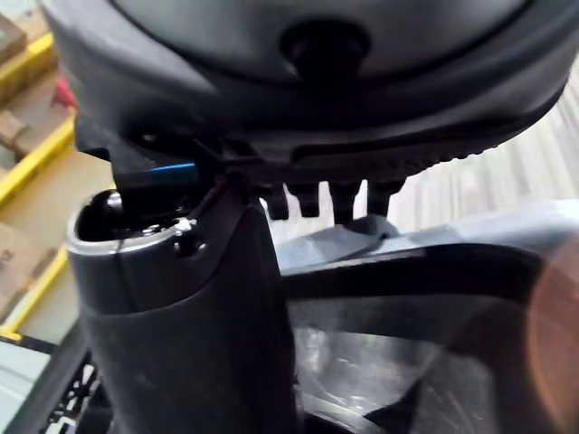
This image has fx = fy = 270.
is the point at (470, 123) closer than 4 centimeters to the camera No
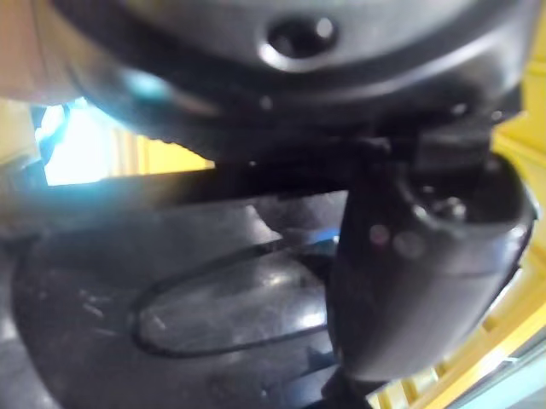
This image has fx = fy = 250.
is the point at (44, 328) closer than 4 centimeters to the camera No
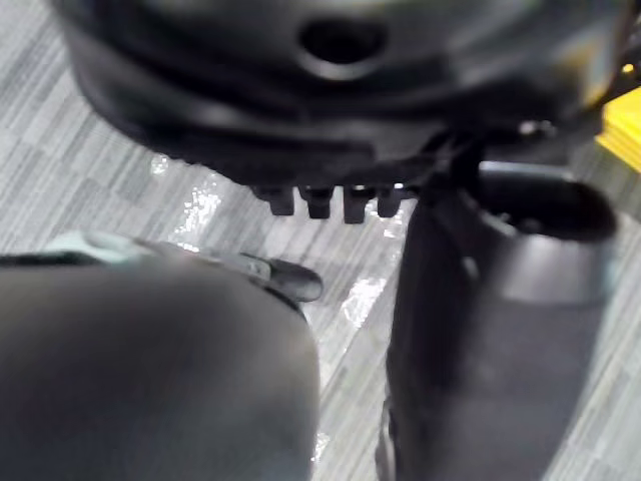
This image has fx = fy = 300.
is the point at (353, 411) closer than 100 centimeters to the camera Yes
